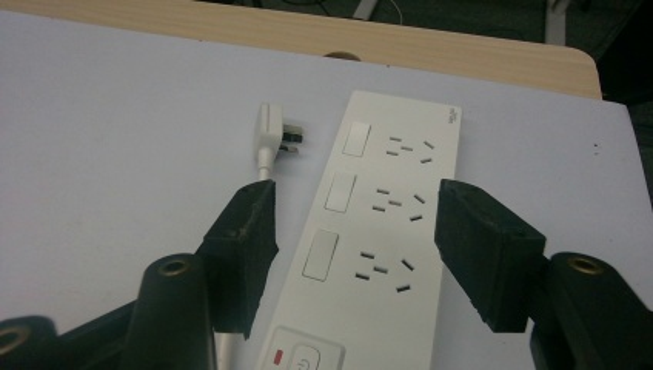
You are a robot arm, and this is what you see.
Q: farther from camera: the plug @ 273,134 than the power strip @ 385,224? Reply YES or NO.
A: YES
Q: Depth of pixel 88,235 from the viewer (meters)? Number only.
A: 0.242
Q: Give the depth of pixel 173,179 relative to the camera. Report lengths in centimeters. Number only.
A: 26.3
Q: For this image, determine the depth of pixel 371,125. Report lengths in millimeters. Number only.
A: 245
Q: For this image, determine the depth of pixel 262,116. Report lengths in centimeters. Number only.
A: 24.3
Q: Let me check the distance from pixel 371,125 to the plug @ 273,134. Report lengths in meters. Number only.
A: 0.072
